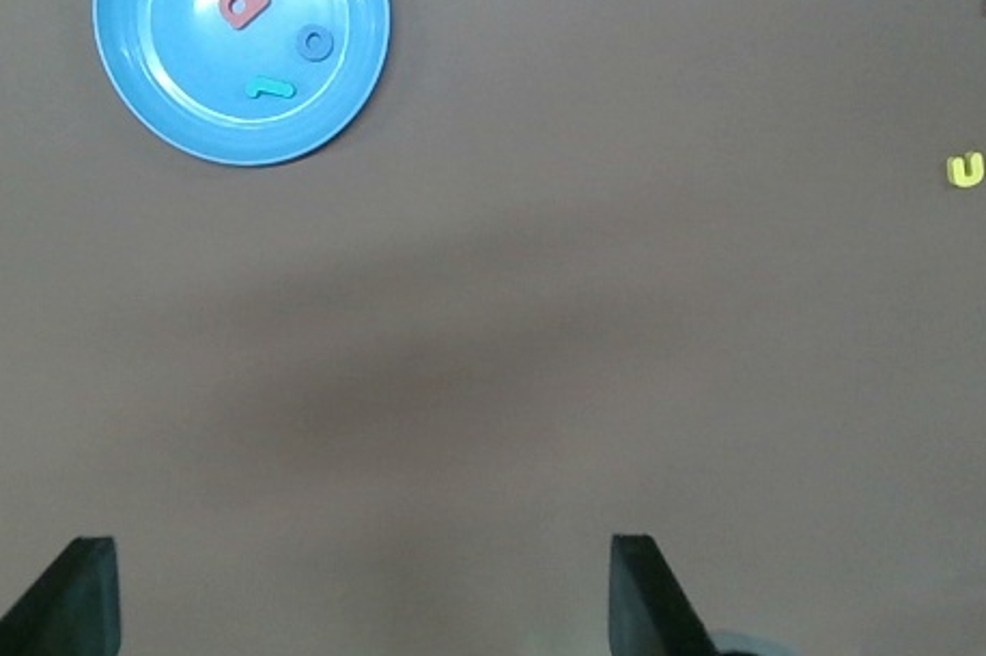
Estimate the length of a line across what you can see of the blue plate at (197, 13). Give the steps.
Physical size: about 19.6 cm
Edges: (95, 13), (388, 13)
Apparent size = 388 - 95 = 293 px
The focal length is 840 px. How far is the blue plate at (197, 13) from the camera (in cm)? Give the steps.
Depth = focal length * physical size / apparent size = 840 * 19.6 / 293 = 56.2 cm
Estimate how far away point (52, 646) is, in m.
0.12
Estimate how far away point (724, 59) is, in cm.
60.2
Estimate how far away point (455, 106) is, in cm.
60.0
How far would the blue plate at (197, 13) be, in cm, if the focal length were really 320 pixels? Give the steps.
Depth = focal length * physical size / apparent size = 320 * 19.6 / 293 = 21.4 cm
